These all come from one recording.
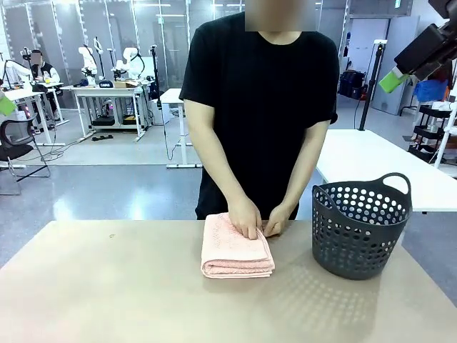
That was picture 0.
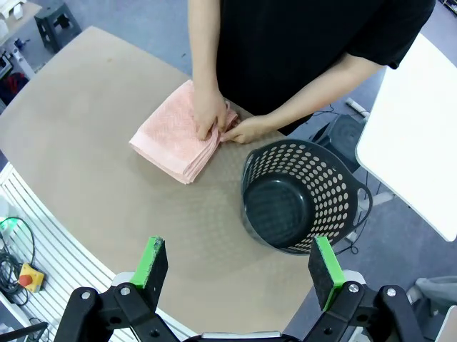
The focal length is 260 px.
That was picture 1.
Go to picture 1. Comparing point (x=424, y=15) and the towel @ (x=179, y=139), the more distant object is the towel @ (x=179, y=139).
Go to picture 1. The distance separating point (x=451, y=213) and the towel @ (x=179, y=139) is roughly one hundred one centimetres.
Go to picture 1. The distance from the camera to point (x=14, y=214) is seventy-one centimetres.
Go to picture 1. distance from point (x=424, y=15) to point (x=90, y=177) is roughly ninety centimetres
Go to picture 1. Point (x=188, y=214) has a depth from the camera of sixty-six centimetres.
